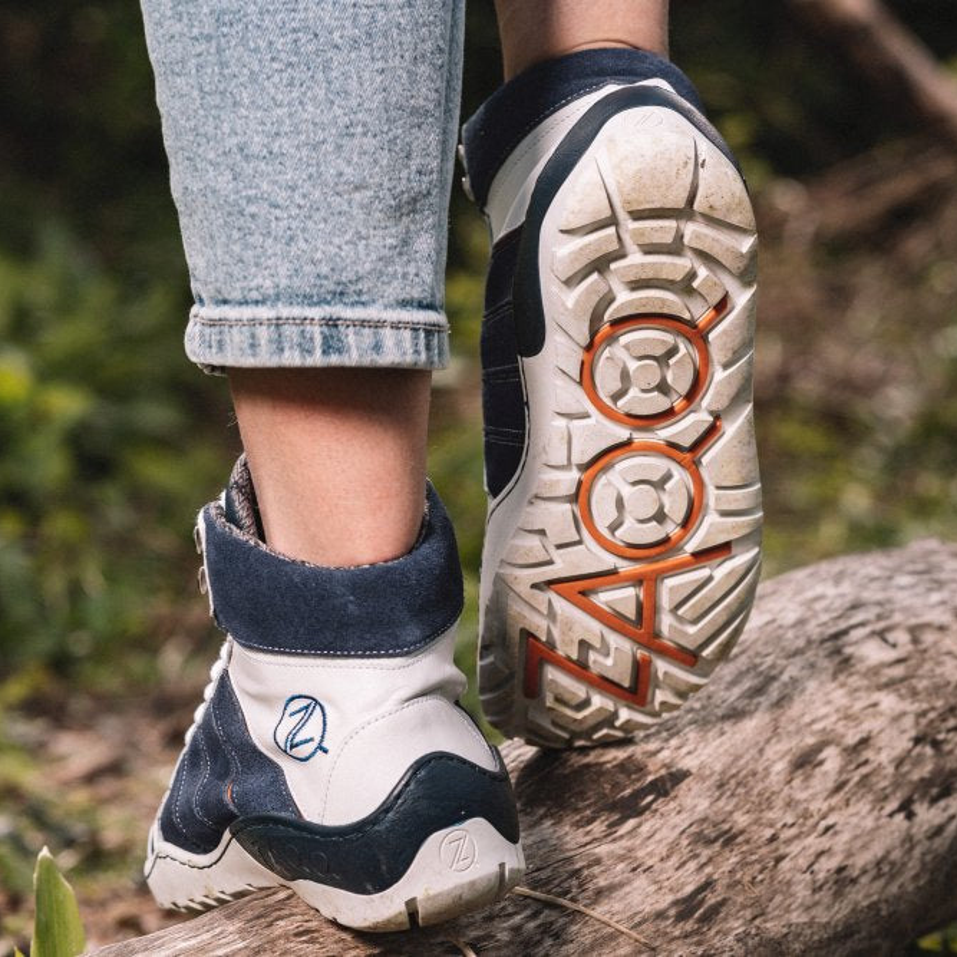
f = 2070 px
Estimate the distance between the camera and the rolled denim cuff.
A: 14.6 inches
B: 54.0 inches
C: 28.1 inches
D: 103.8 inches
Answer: C
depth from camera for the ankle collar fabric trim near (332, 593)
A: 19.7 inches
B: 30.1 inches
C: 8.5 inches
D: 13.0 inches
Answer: B
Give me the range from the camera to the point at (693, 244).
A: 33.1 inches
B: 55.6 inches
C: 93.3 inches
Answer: A
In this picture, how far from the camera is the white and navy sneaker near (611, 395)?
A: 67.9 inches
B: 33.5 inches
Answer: B
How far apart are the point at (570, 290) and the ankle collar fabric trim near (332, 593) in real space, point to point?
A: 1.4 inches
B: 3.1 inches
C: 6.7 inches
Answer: C
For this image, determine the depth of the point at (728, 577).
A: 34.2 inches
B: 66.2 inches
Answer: A
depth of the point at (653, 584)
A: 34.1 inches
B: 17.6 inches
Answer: A
